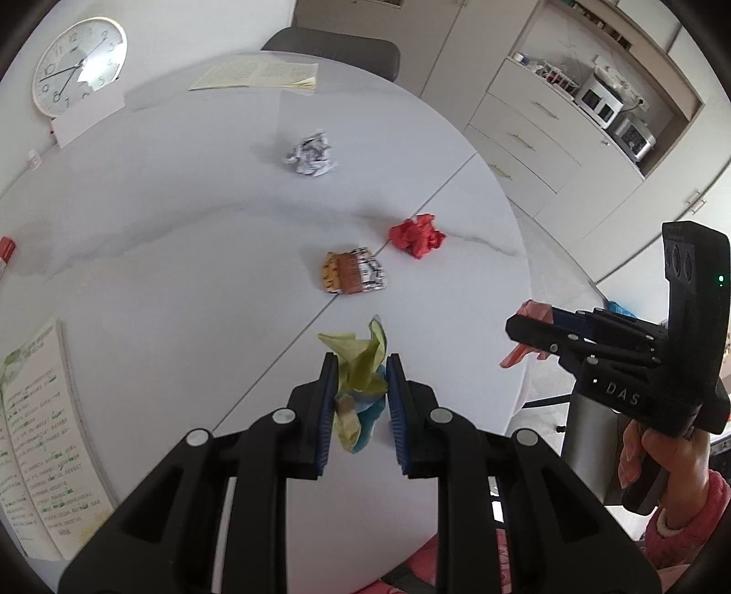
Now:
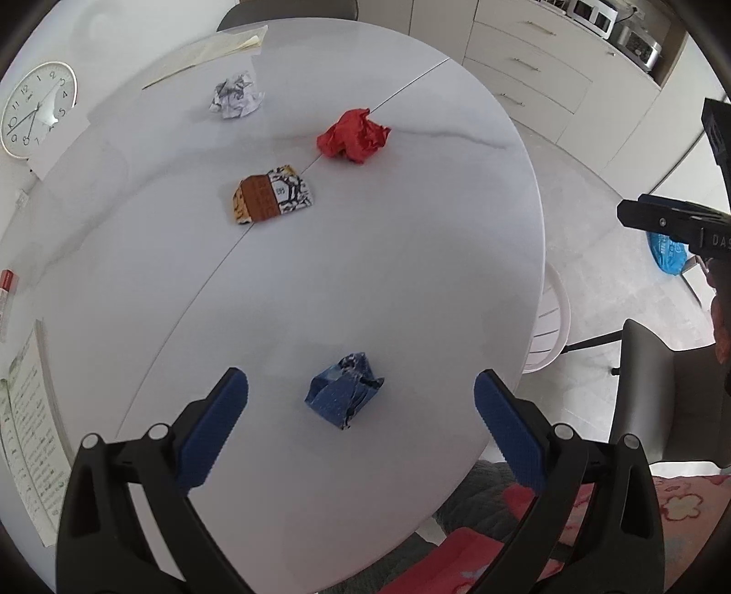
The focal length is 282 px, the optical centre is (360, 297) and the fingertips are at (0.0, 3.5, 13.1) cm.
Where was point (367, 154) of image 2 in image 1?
[425, 252]
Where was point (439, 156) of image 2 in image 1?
[471, 261]
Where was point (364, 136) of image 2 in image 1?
[430, 240]
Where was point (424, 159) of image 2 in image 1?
[461, 262]
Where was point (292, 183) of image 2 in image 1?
[373, 267]
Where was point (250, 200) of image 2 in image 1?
[344, 275]
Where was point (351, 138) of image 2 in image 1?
[421, 240]
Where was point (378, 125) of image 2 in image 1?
[438, 231]
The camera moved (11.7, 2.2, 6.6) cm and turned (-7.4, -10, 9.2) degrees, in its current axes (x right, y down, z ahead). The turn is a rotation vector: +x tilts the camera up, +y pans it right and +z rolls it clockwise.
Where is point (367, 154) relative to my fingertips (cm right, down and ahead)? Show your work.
Match in image 1: (425, 252)
Lens distortion: small
Without the rotation = (425, 252) rotated by (7.4, 10, -9.2) degrees = (471, 195)
Disparity in x = 471 − 367 = 104 px
Pixels from centre = 471 − 360 = 111 px
Depth = (focal length × move right − pixels from centre × move ahead) ÷ disparity = (282 × 11.7 − 111 × 6.6) ÷ 104 = (3299.4 − 732.6) ÷ 104 = 2566.8 ÷ 104 = 24.7 cm
Right of the camera ≈ 0.7 cm
Down from the camera ≈ -13.8 cm
From the fingertips = (right, down, depth) − fingertips = (0.7, -13.8, 24.7) − (0.0, 3.5, 13.1) = (0.7, -17.3, 11.6) cm
Between the fingers? no
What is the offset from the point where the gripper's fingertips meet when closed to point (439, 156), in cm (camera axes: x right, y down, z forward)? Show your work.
Match in image 1: (471, 261)
Lens distortion: large, but it has little effect on this depth
Without the rotation = (471, 261) rotated by (7.4, 10, -9.2) degrees = (526, 194)
Disparity in x = 526 − 439 = 87 px
Pixels from centre = 526 − 360 = 166 px
Depth = (focal length × move right − pixels from centre × move ahead) ÷ disparity = (282 × 11.7 − 166 × 6.6) ÷ 87 = (3299.4 − 1095.6) ÷ 87 = 2203.8 ÷ 87 = 25.3 cm
Right of the camera ≈ 8.0 cm
Down from the camera ≈ -14.4 cm
From the fingertips = (right, down, depth) − fingertips = (8.0, -14.4, 25.3) − (0.0, 3.5, 13.1) = (8.0, -17.9, 12.2) cm
Between the fingers? no
